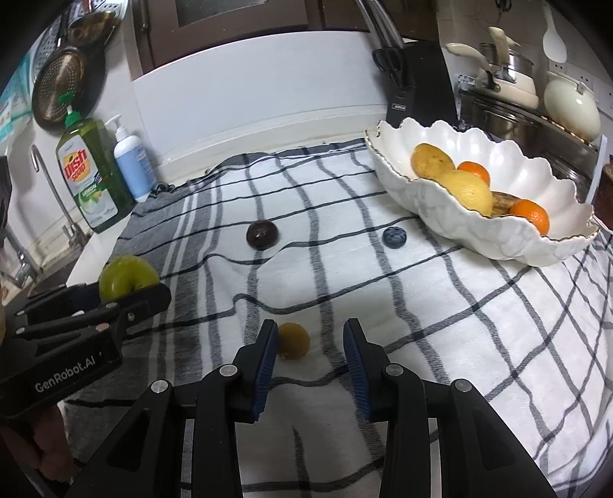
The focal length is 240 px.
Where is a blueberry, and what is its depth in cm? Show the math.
Position in the image: (394, 237)
Endpoints: (381, 237), (407, 237)
Size in the image = 407 - 381 = 26 px
Real size ≈ 2.2 cm
Depth = focal length × real size / size in the image = 240 × 2.2 / 26 = 20.3 cm
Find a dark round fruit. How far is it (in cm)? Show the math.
Position in the image: (261, 234)
Endpoints: (247, 242), (277, 227)
Size in the image = √((277 - 247)² + (242 - 227)²) = 34 px
Real size ≈ 3.1 cm
Depth = focal length × real size / size in the image = 240 × 3.1 / 34 = 21.9 cm
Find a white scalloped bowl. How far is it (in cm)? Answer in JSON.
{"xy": [478, 229], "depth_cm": 12.8}
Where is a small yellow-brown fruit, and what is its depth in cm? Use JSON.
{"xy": [292, 339], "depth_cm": 13.2}
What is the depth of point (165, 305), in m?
0.131
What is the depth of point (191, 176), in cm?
40.6
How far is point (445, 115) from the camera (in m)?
0.367
